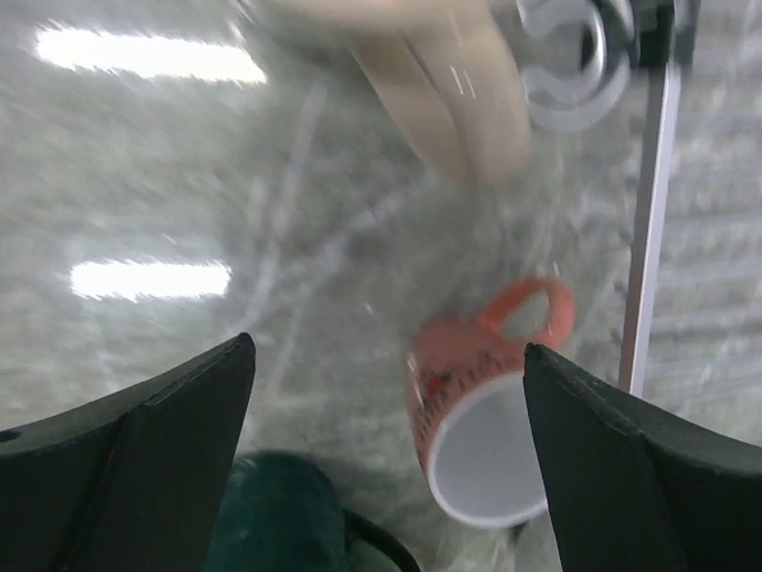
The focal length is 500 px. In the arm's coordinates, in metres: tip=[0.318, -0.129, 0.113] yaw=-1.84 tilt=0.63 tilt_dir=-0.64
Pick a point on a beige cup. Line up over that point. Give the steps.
Beige cup: at (427, 42)
Spot straight below the gripper: (342, 268)
Error right in the picture ≈ 0.004 m
Error up in the picture ≈ 0.081 m
Picture right, in the arm's axes = (cos(yaw), sin(yaw)) = (cos(-1.84), sin(-1.84)) = (-0.266, -0.964)
Picture up, in the arm's axes = (-sin(yaw), cos(yaw)) = (0.964, -0.266)
Move = error right · picture right + error up · picture up = 0.004 · (-0.266, -0.964) + 0.081 · (0.964, -0.266) = (0.077, -0.025) m
Goal = tip + move = (0.318, -0.129) + (0.077, -0.025) = (0.395, -0.154) m
Length of the move = √(0.077² + (-0.025)²) = 0.081 m
Lined up before moving (within 0.02 m)? 0.081 ≥ 0.02, so no
